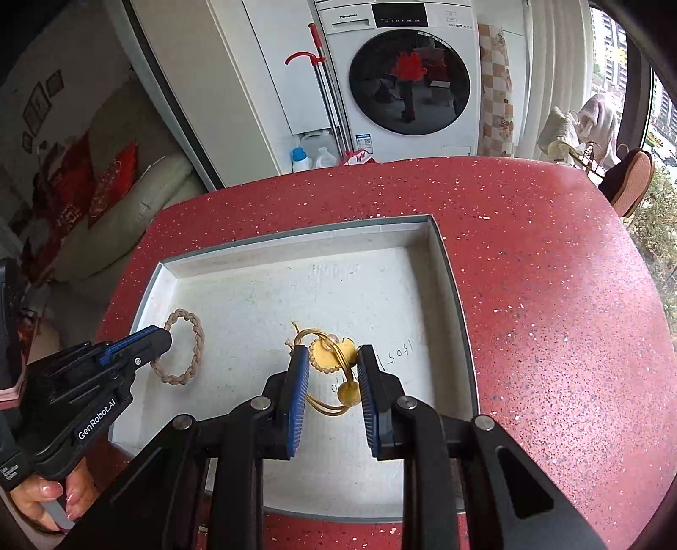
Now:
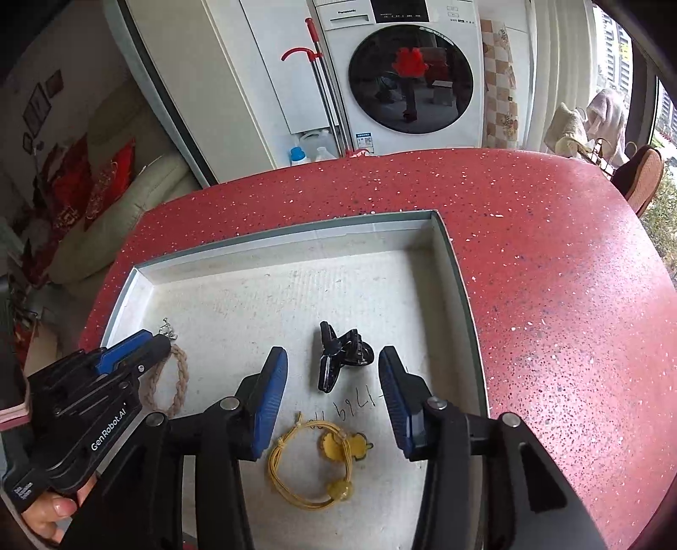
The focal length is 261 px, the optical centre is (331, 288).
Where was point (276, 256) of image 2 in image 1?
[297, 251]
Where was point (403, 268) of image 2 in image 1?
[405, 262]
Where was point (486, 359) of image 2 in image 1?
[474, 337]
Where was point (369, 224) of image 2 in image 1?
[376, 226]
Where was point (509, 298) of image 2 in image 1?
[492, 287]
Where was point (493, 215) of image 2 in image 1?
[481, 217]
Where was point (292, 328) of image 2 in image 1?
[313, 313]
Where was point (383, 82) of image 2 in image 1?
[383, 84]
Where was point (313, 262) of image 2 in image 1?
[329, 257]
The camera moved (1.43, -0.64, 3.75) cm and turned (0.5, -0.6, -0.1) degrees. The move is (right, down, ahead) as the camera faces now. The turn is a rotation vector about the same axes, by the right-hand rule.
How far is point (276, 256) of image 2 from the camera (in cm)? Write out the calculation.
Same point in image 1: (297, 251)
Lens distortion: small
With the camera's turn undone = (297, 251) rotated by (-0.5, 0.6, 0.1) degrees = (300, 253)
Disparity in x = 300 - 276 = 24 px
Pixels from centre = 300 - 331 = -31 px
Depth = (focal length * move right - pixels from centre * move ahead) / disparity = (261 * 1.43 - (-31) * 3.75) / 24 = (373.23 - (-116.25)) / 24 = 489.48 / 24 = 20.4 cm
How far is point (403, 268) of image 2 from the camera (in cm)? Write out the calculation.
Same point in image 1: (405, 262)
Lens distortion: small
With the camera's turn undone = (405, 262) rotated by (-0.5, 0.6, 0.1) degrees = (408, 264)
Disparity in x = 408 - 403 = 5 px, too small to triangulate
Depth ~ 17.8 cm
